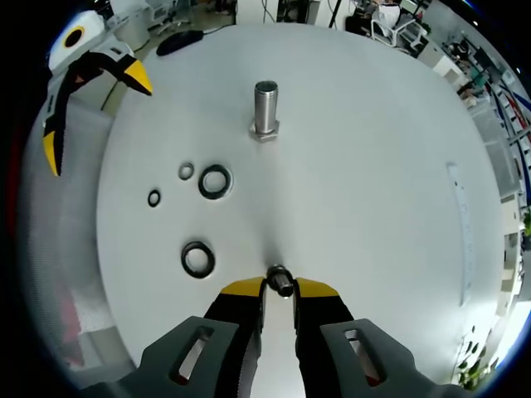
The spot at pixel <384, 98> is 0.0 cm above the table.
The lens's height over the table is 16.0 cm.
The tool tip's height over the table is 2.4 cm.
